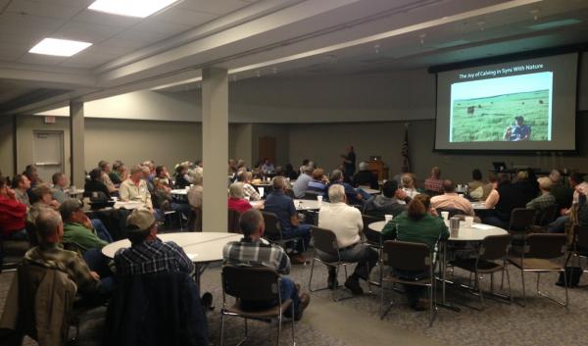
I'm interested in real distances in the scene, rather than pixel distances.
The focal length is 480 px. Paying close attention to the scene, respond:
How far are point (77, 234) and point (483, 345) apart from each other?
11.3 feet

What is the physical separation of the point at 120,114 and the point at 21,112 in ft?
9.81

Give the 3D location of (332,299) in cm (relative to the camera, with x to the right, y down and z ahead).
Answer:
(41, 134, 507)

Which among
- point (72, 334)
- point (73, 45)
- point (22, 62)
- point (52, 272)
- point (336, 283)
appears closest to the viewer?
point (52, 272)

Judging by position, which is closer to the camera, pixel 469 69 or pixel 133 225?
pixel 133 225

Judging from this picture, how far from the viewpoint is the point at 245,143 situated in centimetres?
1722

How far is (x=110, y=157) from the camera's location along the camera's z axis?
15492 mm

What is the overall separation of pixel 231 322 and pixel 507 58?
33.9 feet

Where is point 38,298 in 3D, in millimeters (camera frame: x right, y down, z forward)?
(-1563, 768, 2916)

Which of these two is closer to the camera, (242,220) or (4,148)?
(242,220)

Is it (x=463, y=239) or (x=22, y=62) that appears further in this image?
(x=22, y=62)

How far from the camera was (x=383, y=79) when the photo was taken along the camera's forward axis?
1561 centimetres

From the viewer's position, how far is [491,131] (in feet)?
40.1

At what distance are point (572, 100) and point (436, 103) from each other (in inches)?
145

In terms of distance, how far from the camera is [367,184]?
1225cm

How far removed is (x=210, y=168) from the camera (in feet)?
22.3

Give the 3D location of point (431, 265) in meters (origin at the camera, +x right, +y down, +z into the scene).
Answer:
(1.25, 0.84, 4.34)

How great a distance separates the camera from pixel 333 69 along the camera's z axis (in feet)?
47.9

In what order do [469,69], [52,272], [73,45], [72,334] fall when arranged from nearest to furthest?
1. [52,272]
2. [72,334]
3. [73,45]
4. [469,69]

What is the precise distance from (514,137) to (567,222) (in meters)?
5.45

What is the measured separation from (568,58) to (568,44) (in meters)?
0.33

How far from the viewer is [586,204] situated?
6027 millimetres

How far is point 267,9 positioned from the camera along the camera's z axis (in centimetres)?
490
